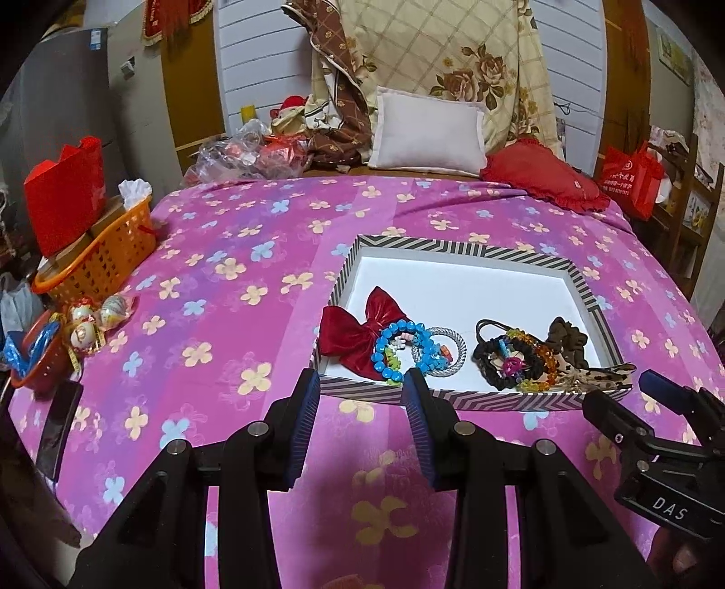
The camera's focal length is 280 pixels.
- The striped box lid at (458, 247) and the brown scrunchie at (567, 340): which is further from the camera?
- The striped box lid is the farther one.
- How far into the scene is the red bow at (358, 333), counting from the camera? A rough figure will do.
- Depth: 10 inches.
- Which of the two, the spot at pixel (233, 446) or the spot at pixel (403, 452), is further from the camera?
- The more distant is the spot at pixel (403, 452).
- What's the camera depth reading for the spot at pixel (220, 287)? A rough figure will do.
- Close to 14 inches.
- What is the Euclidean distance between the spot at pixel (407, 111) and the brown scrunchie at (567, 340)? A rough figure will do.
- Somewhere around 36 inches.
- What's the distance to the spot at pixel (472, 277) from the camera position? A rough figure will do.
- About 14 inches from the camera.
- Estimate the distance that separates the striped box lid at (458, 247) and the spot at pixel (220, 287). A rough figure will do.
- Close to 13 inches.
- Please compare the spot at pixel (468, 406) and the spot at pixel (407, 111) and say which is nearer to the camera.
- That would be the spot at pixel (468, 406).
